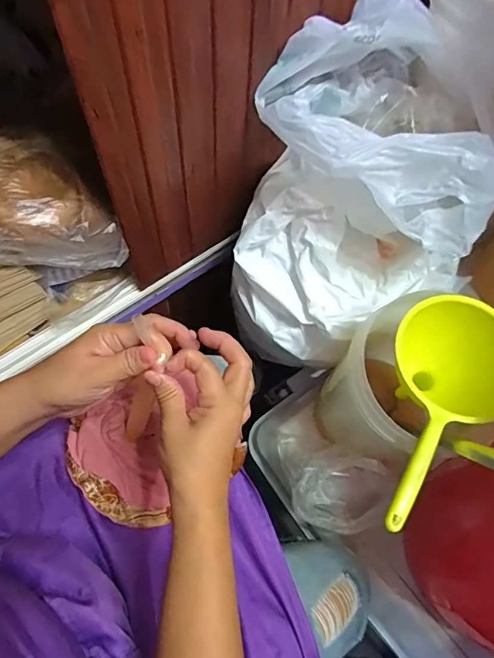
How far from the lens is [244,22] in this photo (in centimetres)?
40.9

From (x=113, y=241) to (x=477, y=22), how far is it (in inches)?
15.99

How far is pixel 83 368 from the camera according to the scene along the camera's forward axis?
320 millimetres

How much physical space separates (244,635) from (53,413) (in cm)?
27.3

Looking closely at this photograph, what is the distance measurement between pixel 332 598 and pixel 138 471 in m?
0.241

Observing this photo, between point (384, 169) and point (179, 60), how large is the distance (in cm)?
20.6

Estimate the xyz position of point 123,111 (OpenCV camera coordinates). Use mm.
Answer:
(-103, -174, 385)

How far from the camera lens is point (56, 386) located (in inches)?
12.60

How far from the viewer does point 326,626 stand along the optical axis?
432mm

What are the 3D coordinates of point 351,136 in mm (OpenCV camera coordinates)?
(94, -173, 441)

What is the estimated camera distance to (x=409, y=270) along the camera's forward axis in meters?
0.577

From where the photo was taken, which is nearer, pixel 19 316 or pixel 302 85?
pixel 302 85

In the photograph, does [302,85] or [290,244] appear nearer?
[302,85]

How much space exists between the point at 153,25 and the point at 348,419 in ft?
1.483

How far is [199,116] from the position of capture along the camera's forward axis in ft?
1.489

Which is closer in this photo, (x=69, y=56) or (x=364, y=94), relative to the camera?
(x=69, y=56)

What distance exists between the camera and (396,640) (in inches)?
21.78

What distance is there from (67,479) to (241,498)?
7.08 inches

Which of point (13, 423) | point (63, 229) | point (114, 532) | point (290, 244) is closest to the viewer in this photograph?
point (13, 423)

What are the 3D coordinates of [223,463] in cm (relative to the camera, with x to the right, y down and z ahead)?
(-1.8, 9.7, 30.9)

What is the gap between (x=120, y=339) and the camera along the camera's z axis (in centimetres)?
33.3

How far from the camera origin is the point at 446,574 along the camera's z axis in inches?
17.54

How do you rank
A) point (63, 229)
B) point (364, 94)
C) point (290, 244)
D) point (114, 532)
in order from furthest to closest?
point (290, 244), point (364, 94), point (63, 229), point (114, 532)
